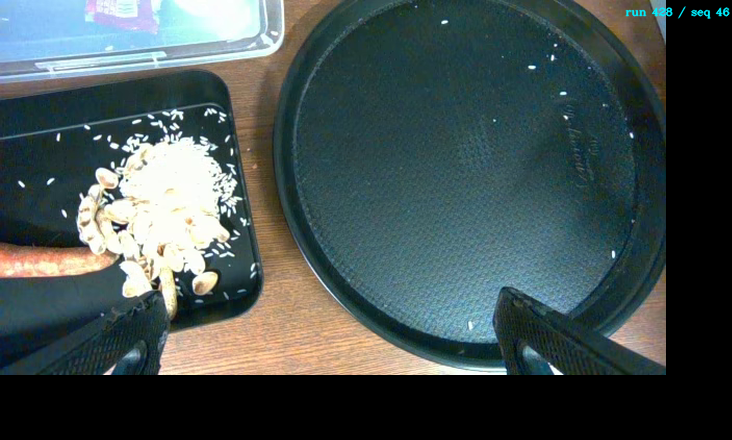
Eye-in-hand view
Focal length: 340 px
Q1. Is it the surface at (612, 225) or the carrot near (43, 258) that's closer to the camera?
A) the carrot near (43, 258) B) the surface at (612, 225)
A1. A

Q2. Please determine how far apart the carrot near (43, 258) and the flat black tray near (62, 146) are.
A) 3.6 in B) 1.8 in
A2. A

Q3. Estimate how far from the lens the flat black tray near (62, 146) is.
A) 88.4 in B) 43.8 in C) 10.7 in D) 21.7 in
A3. C

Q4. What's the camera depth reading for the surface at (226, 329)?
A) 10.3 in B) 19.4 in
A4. A

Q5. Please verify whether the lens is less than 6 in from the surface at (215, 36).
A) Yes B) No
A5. B

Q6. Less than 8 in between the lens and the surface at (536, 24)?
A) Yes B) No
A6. B

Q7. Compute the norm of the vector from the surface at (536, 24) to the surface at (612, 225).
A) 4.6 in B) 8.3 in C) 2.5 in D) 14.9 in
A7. B

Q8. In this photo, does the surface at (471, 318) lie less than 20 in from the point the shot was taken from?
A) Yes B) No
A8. A

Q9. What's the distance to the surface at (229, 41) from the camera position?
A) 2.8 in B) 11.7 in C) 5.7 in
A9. B

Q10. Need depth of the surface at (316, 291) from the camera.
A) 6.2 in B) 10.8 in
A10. B

